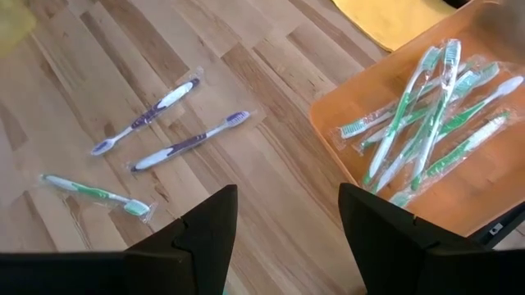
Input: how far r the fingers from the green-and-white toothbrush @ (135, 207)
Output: approx. 0.321 m
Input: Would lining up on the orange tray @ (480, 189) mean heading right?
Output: yes
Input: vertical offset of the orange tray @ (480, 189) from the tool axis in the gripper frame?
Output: 0.094 m down
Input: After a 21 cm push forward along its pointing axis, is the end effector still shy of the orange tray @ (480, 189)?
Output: no
